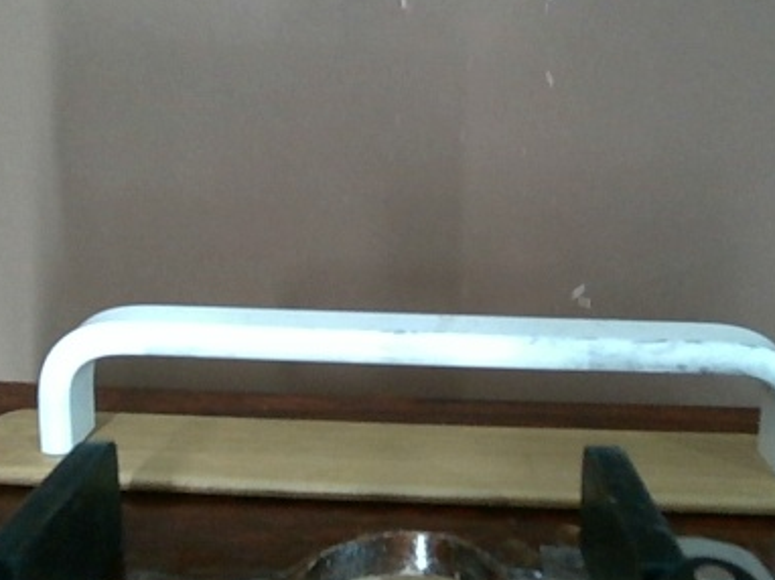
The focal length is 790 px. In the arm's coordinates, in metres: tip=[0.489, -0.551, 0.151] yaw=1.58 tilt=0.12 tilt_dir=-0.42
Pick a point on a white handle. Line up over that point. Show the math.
White handle: at (425, 343)
Where the gripper would land: (394, 267)
Gap right in the image: about 0.015 m
Gap up in the image: about 0.017 m (measured in the arm's xy plane; from this camera angle, the point appears below the landing spot)
Image right, in the arm's axes = (cos(yaw), sin(yaw)) = (cos(1.58), sin(1.58)) = (-0.009, 1.000)
Image up, in the arm's axes = (-sin(yaw), cos(yaw)) = (-1.000, -0.009)
Move = gap right * image right + gap up * image up = 0.015 * (-0.009, 1.000) + 0.017 * (-1.000, -0.009) = (-0.017, 0.015) m
Target = tip + move = (0.489, -0.551) + (-0.017, 0.015) = (0.472, -0.536) m
Length of the move = sqrt((-0.017)^2 + 0.015^2) = 0.023 m
Lined up before the move (within 0.02 m)? 0.023 >= 0.02, so no
